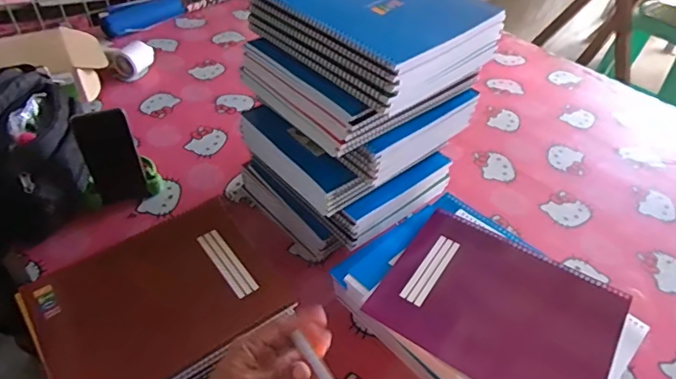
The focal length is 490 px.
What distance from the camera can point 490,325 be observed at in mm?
547

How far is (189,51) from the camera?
1179 millimetres

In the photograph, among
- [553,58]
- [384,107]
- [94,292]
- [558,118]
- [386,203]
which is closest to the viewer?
[384,107]

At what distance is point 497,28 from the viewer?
60.0cm

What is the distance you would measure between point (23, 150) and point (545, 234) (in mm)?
804

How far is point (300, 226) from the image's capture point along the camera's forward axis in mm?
741

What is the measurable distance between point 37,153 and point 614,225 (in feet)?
2.987

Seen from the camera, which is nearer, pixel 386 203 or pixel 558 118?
pixel 386 203

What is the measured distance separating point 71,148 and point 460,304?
0.619 m

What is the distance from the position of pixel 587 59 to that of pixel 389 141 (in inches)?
82.66

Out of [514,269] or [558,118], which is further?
[558,118]

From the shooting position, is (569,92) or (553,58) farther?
(553,58)

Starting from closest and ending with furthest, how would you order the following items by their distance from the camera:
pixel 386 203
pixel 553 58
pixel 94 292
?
pixel 94 292 < pixel 386 203 < pixel 553 58

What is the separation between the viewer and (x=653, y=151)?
3.157ft

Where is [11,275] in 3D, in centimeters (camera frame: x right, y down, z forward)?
(-51.2, 13.5, 76.3)

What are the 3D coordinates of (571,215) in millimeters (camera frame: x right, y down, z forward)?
(398, 45, 830)

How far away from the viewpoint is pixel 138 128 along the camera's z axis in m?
0.946

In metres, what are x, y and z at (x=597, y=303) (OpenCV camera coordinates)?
(0.297, 0.131, 0.557)

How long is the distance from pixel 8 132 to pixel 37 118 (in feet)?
0.189

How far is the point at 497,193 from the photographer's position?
2.831 ft

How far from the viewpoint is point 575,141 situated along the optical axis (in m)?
0.980

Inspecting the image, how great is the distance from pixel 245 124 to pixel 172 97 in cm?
38.0

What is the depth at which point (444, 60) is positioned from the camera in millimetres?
550
